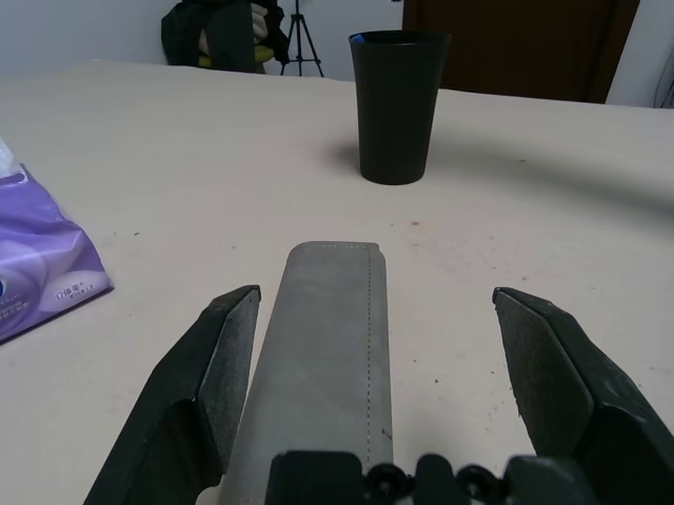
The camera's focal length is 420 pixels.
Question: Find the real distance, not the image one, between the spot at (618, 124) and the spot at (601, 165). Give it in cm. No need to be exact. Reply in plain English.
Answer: Taking depth into account, the spot at (618, 124) and the spot at (601, 165) are 14 cm apart.

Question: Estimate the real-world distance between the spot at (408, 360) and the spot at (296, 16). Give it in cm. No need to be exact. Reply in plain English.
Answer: The distance of the spot at (408, 360) from the spot at (296, 16) is about 233 cm.

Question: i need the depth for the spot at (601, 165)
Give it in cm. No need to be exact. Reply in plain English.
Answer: The estimated depth of the spot at (601, 165) from the camera is 39 cm.

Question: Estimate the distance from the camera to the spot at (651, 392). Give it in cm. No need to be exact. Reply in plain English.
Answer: In this image, the depth of the spot at (651, 392) is roughly 18 cm.

